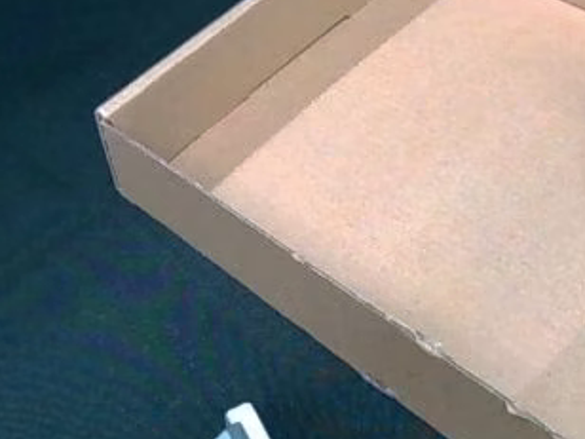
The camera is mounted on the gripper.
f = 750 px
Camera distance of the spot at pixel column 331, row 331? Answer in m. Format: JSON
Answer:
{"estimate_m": 0.225}
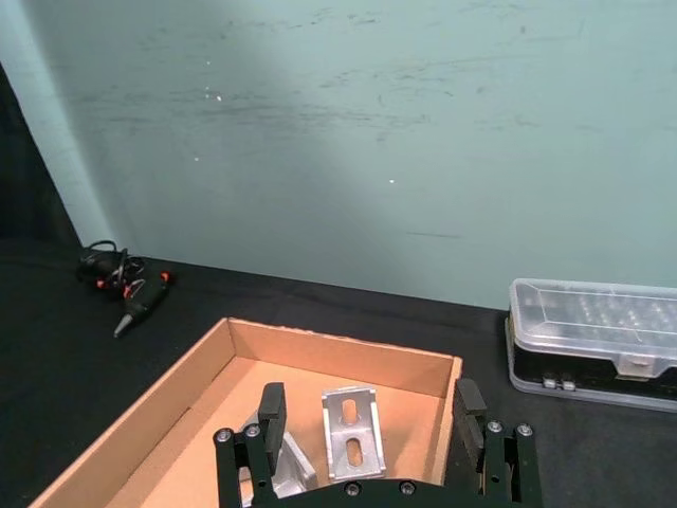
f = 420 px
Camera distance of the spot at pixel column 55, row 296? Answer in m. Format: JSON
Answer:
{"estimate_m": 0.498}
